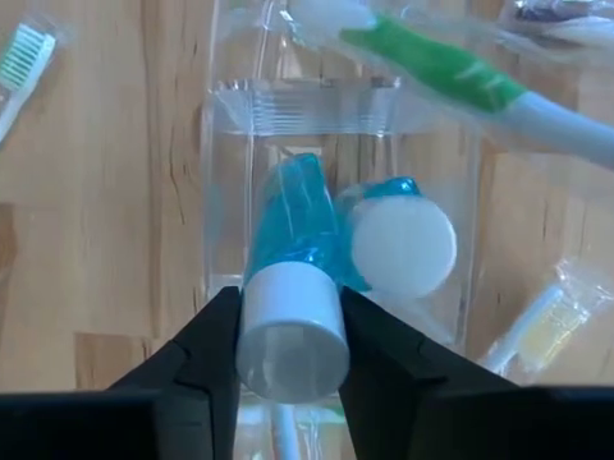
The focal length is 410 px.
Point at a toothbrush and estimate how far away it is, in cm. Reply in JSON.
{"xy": [441, 65], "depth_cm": 8.8}
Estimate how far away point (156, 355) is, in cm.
6.8
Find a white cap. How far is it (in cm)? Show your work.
Pixel: (291, 350)
Edges: (292, 262), (292, 403)
Size in pixels = 403 - 262 = 141 px
Physical size: about 2.8 cm
Distance from the camera = focal length * physical size / size in pixels = 410 * 2.8 / 141 = 8.1 cm
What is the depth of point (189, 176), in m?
0.19
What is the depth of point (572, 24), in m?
0.16
